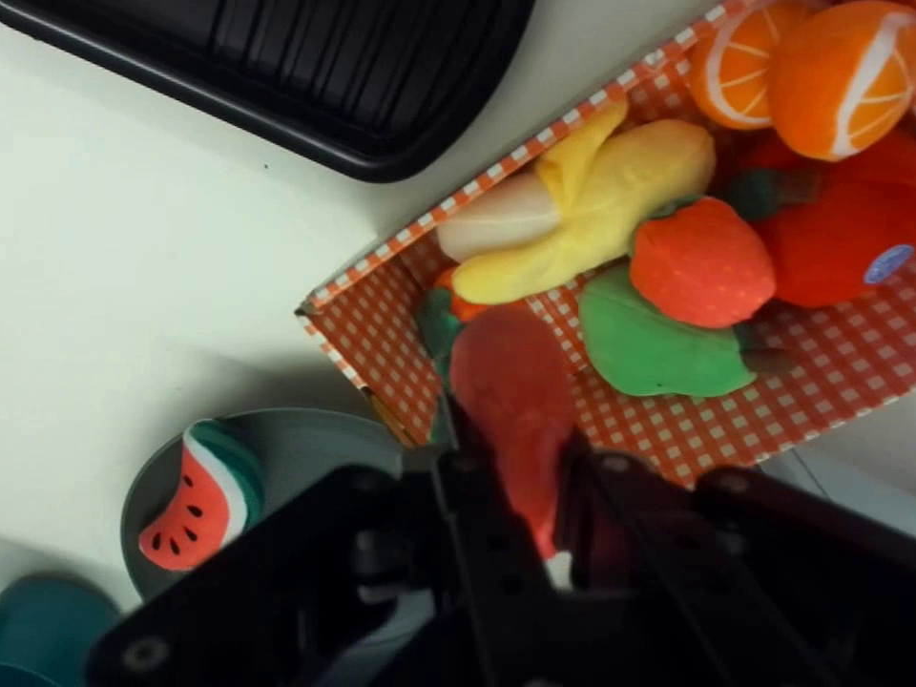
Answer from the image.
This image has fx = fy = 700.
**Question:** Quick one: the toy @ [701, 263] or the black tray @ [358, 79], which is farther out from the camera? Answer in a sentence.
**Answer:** Out of the black tray @ [358, 79] and the toy @ [701, 263], the one further from the camera is the black tray.

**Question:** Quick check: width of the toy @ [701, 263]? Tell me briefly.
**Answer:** The breadth of the toy @ [701, 263] is about 5.6 cm.

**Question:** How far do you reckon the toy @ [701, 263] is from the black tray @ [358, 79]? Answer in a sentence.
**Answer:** The direct distance between the toy @ [701, 263] and the black tray @ [358, 79] works out to 18.1 cm.

